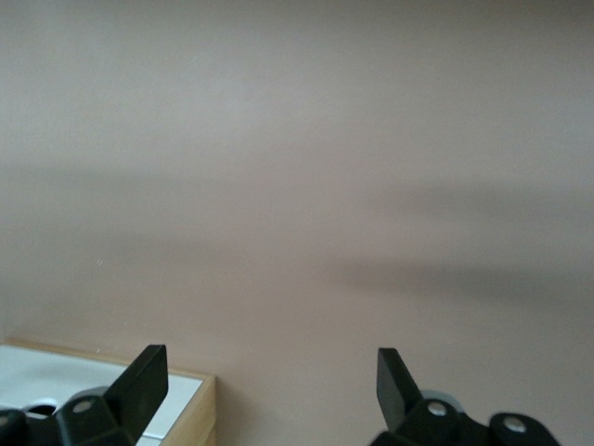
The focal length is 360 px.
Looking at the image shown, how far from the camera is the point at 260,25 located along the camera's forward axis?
0.376 meters

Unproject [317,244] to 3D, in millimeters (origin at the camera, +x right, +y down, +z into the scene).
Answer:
(22, 24, 420)

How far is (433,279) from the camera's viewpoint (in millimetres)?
406

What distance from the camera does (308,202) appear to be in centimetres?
41.0

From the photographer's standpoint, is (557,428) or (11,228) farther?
(11,228)

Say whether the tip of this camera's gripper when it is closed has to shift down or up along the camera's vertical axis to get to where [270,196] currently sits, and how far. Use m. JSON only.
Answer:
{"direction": "up", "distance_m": 0.092}

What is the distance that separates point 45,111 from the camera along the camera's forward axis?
0.440 metres

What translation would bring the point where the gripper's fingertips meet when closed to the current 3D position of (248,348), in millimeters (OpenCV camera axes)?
(-56, 102, 304)

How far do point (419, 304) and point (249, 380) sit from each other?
0.246m

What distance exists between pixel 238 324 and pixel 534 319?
0.346m

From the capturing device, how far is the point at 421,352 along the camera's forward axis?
0.428 m

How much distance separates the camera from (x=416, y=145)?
1.236ft

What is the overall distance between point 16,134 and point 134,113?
0.170m

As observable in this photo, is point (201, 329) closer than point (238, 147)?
No

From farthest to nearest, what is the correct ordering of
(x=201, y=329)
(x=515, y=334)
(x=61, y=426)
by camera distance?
(x=201, y=329) → (x=515, y=334) → (x=61, y=426)

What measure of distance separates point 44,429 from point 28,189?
1.564 ft

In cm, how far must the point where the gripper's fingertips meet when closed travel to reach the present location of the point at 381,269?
27.1

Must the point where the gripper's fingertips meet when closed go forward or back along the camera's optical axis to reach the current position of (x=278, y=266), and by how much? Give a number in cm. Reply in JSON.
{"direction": "forward", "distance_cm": 27.0}

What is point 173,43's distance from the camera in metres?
0.396

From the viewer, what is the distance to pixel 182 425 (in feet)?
1.326

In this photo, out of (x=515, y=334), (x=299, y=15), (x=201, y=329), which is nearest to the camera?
(x=299, y=15)

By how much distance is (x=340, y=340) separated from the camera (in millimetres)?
443

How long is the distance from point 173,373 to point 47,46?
0.436 metres

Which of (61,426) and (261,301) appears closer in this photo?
(61,426)

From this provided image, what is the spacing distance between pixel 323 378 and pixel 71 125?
446 mm

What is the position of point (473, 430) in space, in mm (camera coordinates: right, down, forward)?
(50, 59, 101)

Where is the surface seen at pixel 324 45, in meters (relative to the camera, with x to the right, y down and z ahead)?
(0.026, -0.185, 0.370)
